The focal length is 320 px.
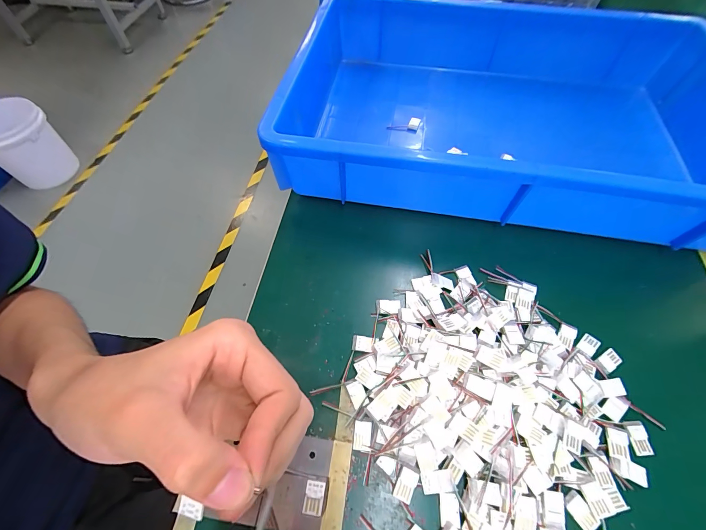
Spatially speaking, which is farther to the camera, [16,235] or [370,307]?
[16,235]

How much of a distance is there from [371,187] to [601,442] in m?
0.247

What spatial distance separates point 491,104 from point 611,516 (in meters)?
0.407

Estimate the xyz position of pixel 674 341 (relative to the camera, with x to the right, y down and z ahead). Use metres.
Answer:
(0.252, 0.060, 0.251)

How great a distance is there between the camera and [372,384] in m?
0.226

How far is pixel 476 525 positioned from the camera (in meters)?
0.185

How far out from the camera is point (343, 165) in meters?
0.254

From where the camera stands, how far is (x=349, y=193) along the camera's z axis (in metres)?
0.293

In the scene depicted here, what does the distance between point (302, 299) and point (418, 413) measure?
0.406 feet

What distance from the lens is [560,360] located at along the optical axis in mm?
236

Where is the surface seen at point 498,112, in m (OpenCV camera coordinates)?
(0.180, -0.190, 0.396)

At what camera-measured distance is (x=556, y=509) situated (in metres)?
0.189

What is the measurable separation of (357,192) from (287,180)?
6.6cm

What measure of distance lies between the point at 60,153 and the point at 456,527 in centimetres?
172.8

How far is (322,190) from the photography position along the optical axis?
299 mm

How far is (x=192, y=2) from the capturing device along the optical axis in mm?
1938

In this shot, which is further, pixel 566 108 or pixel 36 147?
pixel 36 147

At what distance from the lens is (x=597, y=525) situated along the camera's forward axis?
0.189m

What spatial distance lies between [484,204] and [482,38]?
268 millimetres

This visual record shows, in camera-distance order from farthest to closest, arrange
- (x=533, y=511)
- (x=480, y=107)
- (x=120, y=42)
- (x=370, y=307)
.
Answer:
(x=120, y=42) > (x=480, y=107) > (x=370, y=307) > (x=533, y=511)

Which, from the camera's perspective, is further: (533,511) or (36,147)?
(36,147)

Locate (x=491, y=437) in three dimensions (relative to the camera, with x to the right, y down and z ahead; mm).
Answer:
(87, 109, 201)

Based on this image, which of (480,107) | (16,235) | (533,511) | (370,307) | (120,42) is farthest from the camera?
(120,42)
